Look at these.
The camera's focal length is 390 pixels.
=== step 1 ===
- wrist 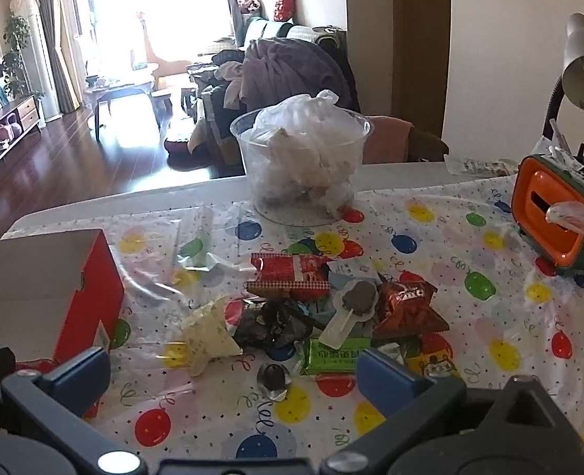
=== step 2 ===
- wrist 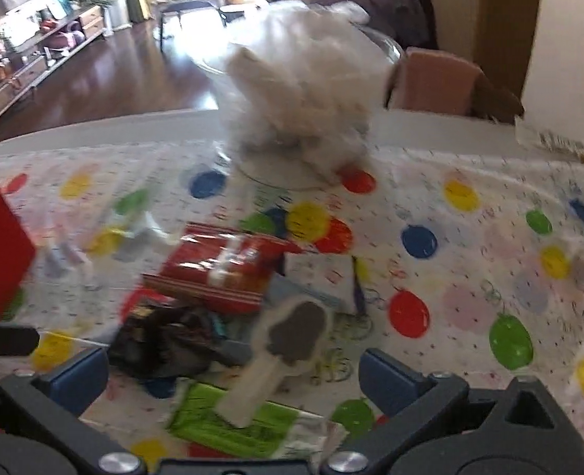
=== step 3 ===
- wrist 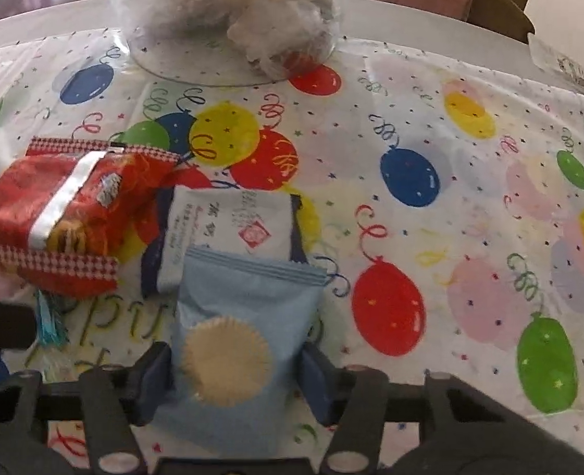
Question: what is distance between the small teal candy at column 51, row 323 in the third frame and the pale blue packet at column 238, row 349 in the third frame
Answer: around 93 mm

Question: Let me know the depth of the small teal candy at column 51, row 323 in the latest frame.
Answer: around 150 mm

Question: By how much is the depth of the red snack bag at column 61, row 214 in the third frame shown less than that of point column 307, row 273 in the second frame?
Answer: 187 mm

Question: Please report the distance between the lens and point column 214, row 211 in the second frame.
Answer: around 419 mm

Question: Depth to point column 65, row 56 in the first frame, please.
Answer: around 3857 mm

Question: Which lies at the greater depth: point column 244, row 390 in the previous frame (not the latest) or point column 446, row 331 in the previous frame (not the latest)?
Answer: point column 446, row 331 in the previous frame (not the latest)

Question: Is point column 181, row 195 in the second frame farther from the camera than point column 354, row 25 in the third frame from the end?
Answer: no

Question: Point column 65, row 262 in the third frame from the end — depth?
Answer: around 460 mm

